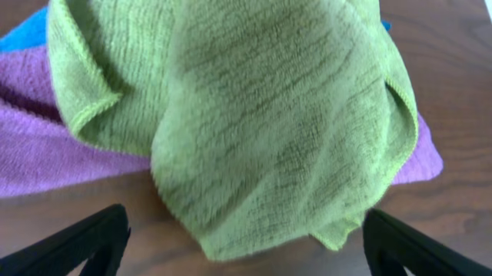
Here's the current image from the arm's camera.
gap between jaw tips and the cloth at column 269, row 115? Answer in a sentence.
The gap from the gripper tips to the cloth at column 269, row 115 is around 4.9 cm.

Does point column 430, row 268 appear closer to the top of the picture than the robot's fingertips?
No.

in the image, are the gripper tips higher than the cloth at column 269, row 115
No.

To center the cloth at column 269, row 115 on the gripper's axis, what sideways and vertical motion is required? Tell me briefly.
Go 1.1 cm right and 3.4 cm up.

